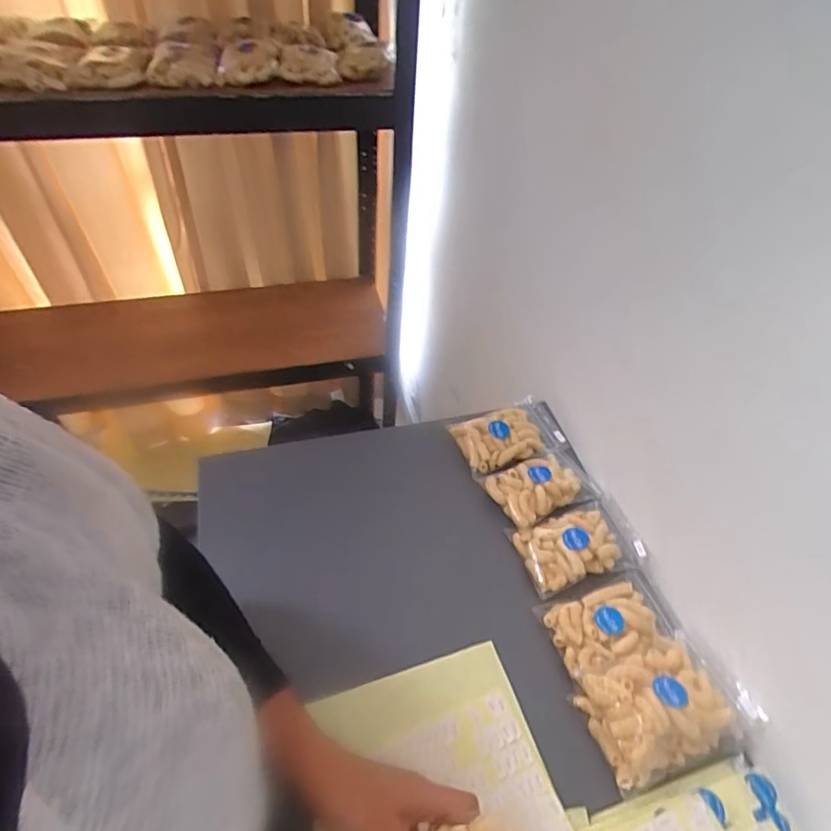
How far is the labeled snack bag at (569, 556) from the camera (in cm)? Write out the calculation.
Opposite edges: (526, 571), (632, 533)
Physical span ≈ 12.9 cm
Span in the image = √((632 − 526)² + (571 − 533)²) = 113 px
Focal length ≈ 520 px
Depth = focal length × physical span / span in the image = 520 × 12.9 / 113 = 59.4 cm
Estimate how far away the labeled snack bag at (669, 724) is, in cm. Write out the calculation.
Opposite edges: (595, 741), (713, 680)
Physical span ≈ 12.4 cm
Span in the image = √((713 − 595)² + (741 − 680)²) = 133 px
Depth = focal length × physical span / span in the image = 520 × 12.4 / 133 = 48.5 cm
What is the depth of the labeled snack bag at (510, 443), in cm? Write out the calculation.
Opposite edges: (459, 449), (560, 425)
Physical span ≈ 13.9 cm
Span in the image = √((560 − 459)² + (449 − 425)²) = 104 px
Depth = focal length × physical span / span in the image = 520 × 13.9 / 104 = 69.5 cm
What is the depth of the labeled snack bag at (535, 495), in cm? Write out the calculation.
Opposite edges: (499, 507), (575, 467)
Physical span ≈ 10.7 cm
Span in the image = √((575 − 499)² + (507 − 467)²) = 86 px
Depth = focal length × physical span / span in the image = 520 × 10.7 / 86 = 64.7 cm
